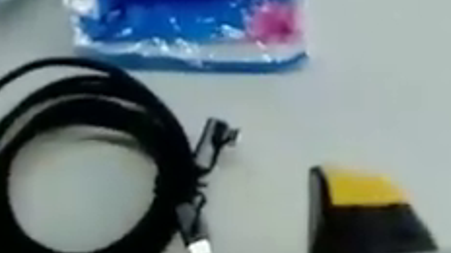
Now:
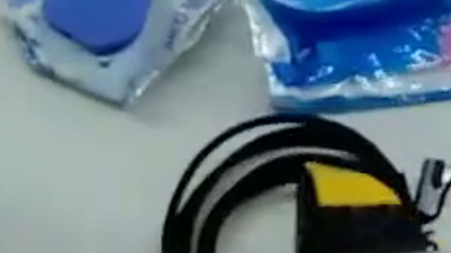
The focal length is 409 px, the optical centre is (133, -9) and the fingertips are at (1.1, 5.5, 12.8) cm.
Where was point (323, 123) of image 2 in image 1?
[116, 75]
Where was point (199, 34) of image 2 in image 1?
out of view
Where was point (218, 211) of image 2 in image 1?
[12, 144]
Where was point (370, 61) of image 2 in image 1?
[171, 25]
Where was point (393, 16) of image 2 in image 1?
out of view
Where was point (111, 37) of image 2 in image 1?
out of view
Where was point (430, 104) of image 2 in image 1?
[226, 72]
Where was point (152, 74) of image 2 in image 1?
out of view
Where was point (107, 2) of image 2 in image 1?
out of view
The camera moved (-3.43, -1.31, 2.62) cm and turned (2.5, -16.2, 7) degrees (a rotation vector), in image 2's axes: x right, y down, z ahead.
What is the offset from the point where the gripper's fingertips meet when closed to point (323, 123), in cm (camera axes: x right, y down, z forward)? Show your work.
Match in image 1: (116, 75)
Lens distortion: too large to triangulate
Depth by eye ~ 16.7 cm
Right of the camera ~ 8.8 cm
Down from the camera ~ 6.1 cm
Offset = (right, down, depth) - fingertips = (8.8, 6.1, 16.7) - (1.1, 5.5, 12.8) = (7.7, 0.6, 3.9) cm
Would the fingertips close on that exact spot? no
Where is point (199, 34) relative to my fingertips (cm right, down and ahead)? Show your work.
Match in image 1: out of view, so can't triangulate
Depth by eye ~ 23.9 cm
Right of the camera = (x - centre x) * depth / focal length = (199 - 133) * 23.9 / 409 = 3.9 cm
Down from the camera = (y - centre y) * depth / focal length = (34 - (-9)) * 23.9 / 409 = 2.5 cm
Offset = (right, down, depth) - fingertips = (3.9, 2.5, 23.9) - (1.1, 5.5, 12.8) = (2.8, -3.0, 11.1) cm
Would the fingertips close on that exact spot? no
